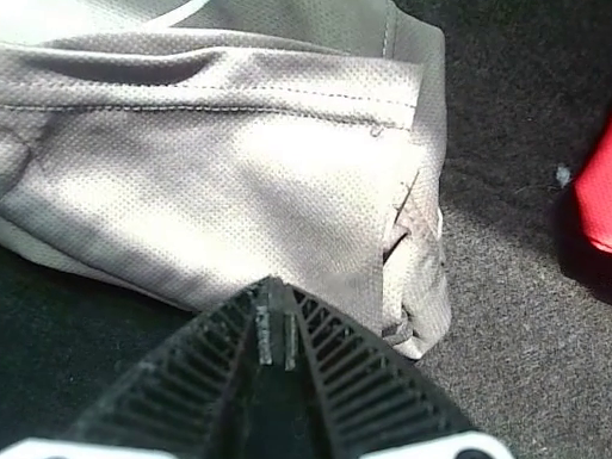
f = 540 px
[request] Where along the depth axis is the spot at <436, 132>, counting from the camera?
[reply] 16.0 cm
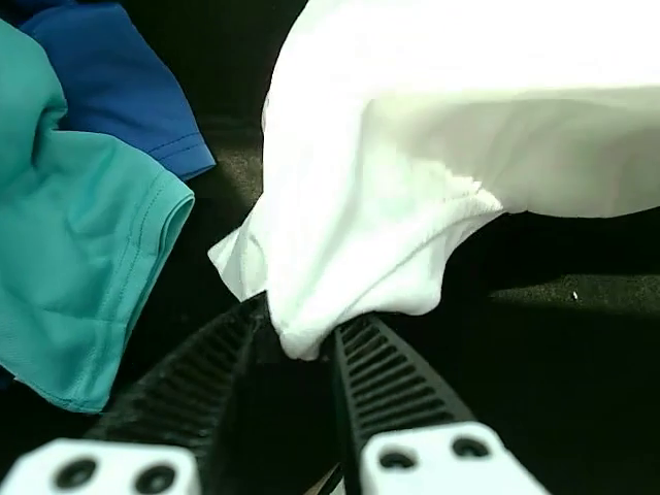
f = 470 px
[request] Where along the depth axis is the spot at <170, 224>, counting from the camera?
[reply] 25.0 cm
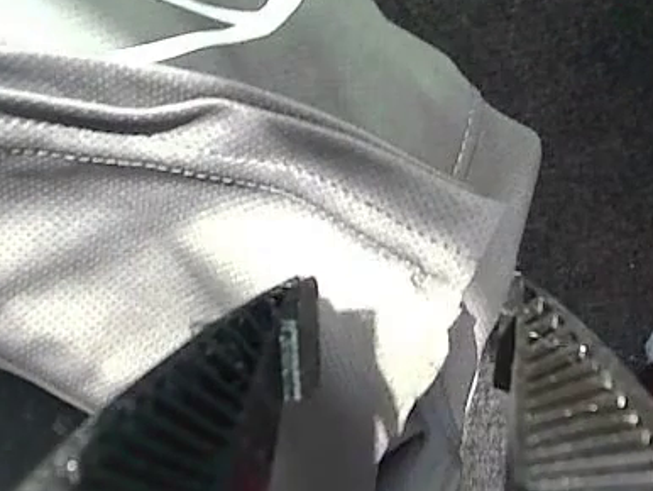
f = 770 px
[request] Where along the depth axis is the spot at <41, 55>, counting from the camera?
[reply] 15.6 cm
